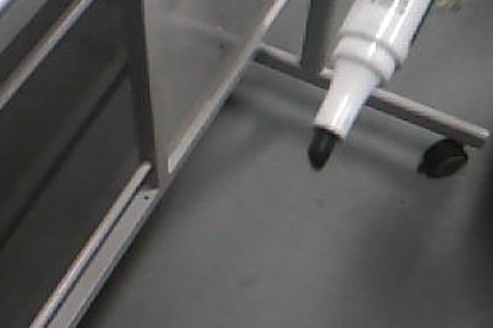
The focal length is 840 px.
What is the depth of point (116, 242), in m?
0.765
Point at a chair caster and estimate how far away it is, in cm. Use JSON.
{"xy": [446, 157], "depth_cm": 126.7}
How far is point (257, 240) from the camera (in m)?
1.225
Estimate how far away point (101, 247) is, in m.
0.746
